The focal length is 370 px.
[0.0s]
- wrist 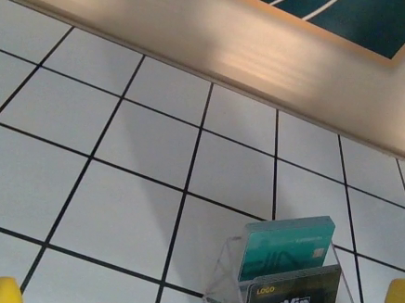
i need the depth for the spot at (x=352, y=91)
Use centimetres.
Roughly 53.2 centimetres.
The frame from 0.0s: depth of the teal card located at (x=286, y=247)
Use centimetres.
Looks like 29.0 centimetres.
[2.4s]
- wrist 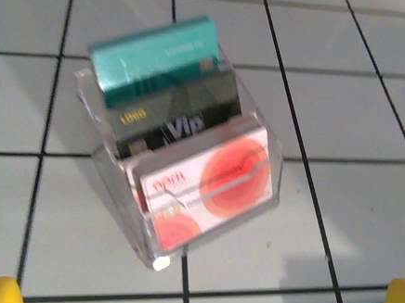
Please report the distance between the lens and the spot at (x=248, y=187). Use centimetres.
Close to 24.2 centimetres.
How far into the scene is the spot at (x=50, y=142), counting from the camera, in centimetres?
About 26.7 centimetres from the camera.
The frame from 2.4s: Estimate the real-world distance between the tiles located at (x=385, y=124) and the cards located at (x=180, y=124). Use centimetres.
Looks like 19.8 centimetres.
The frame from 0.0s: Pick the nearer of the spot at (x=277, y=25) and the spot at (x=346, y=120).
The nearer one is the spot at (x=277, y=25).
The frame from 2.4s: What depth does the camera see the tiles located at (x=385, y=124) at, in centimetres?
Approximately 32.7 centimetres.
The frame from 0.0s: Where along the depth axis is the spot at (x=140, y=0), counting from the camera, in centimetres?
Approximately 48.9 centimetres.
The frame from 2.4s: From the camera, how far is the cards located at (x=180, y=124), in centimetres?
It's 23.6 centimetres away.
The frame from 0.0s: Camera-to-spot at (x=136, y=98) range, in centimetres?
43.8 centimetres or so.
